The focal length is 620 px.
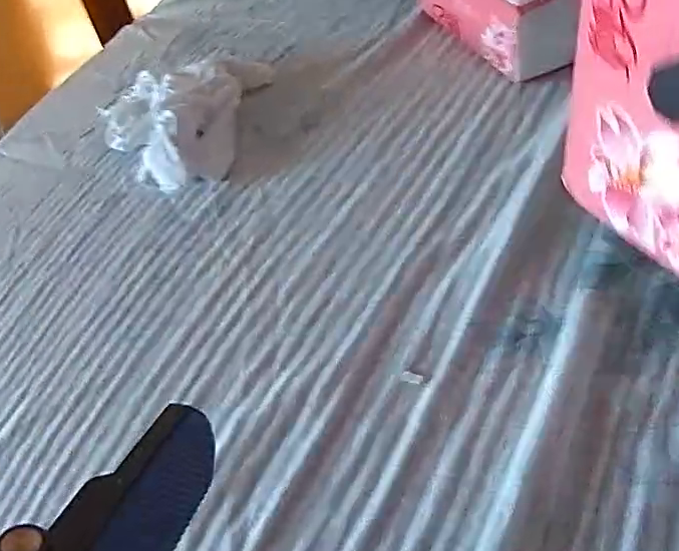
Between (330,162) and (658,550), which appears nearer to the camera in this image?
(658,550)

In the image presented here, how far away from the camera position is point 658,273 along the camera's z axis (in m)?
0.225

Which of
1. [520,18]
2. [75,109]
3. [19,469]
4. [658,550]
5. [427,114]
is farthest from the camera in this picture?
[75,109]

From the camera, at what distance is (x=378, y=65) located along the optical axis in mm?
372

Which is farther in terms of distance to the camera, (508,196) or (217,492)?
(508,196)

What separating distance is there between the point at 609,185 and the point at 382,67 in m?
0.221

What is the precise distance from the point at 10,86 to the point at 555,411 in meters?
0.851

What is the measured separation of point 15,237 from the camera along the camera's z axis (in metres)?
0.361

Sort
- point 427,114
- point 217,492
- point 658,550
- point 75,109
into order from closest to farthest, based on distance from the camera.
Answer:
point 658,550, point 217,492, point 427,114, point 75,109

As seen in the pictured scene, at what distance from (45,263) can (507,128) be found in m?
0.272

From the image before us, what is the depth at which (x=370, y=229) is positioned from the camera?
11.13 inches

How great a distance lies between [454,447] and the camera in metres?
0.206

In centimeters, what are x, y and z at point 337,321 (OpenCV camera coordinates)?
(-0.1, 1.9, 25.5)

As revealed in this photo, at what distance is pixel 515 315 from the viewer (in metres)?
0.233

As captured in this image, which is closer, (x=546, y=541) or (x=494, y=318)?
(x=546, y=541)

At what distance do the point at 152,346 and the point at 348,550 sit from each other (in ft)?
0.433

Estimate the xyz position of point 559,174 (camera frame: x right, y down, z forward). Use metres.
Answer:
(0.103, -0.047, 0.274)

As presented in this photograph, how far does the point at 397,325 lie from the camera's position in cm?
24.6

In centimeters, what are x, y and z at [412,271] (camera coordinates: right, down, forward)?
(3.1, -0.1, 26.0)

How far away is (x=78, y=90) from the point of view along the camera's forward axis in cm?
47.0

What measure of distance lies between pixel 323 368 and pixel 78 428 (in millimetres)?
118

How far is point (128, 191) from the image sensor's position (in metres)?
0.355
